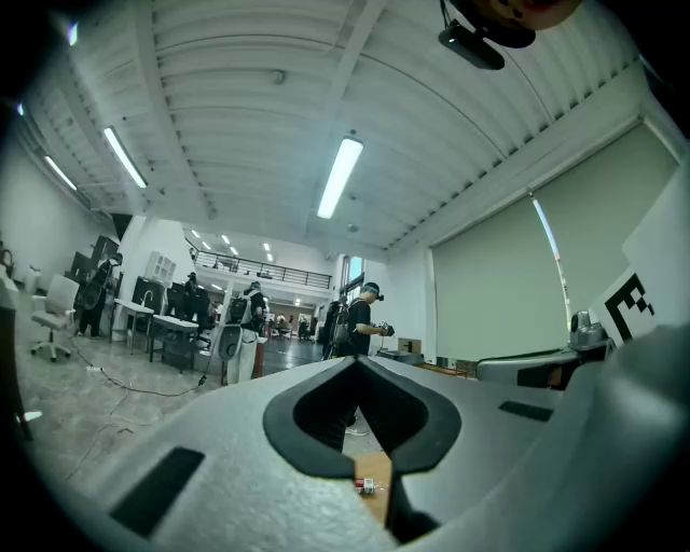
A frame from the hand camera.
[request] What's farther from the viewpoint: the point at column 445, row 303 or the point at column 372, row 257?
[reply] point at column 372, row 257
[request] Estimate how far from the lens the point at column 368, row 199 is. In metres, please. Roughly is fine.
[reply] 2.2
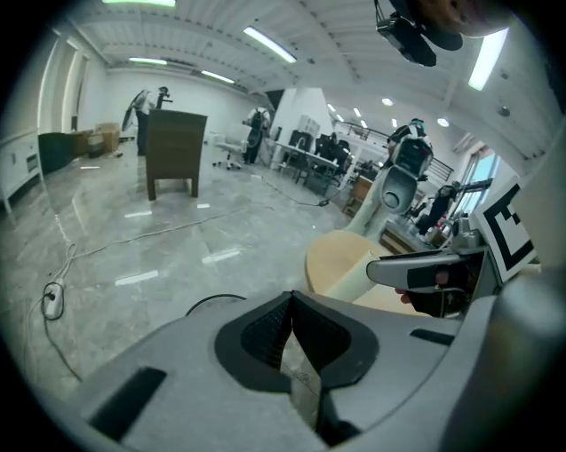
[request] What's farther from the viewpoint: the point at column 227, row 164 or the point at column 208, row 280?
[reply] point at column 227, row 164
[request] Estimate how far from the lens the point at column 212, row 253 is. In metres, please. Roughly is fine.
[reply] 0.7
